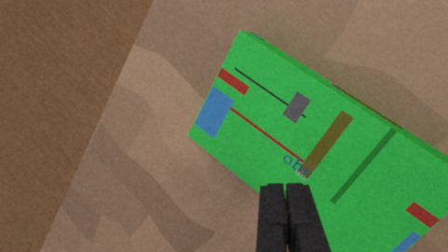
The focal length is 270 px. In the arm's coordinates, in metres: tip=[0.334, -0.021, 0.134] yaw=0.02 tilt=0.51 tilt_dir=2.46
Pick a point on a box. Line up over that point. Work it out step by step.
Box: pixel (328, 152)
Where the gripper would land: (324, 136)
Error right in the picture ≈ 0.003 m
Error up in the picture ≈ -0.013 m
Picture right, in the arm's axes = (cos(yaw), sin(yaw)) = (cos(0.02), sin(0.02)) = (1.000, 0.020)
Picture up, in the arm's axes = (-sin(yaw), cos(yaw)) = (-0.020, 1.000)
Move = error right × picture right + error up × picture up = 0.003 × (1.000, 0.020) + (-0.013) × (-0.020, 1.000) = (0.003, -0.013) m
Target = tip + move = (0.334, -0.021) + (0.003, -0.013) = (0.337, -0.034) m
Length of the move = √(0.003² + (-0.013)²) = 0.013 m
Lined up already (within 0.02 m)? 0.013 < 0.02, so yes
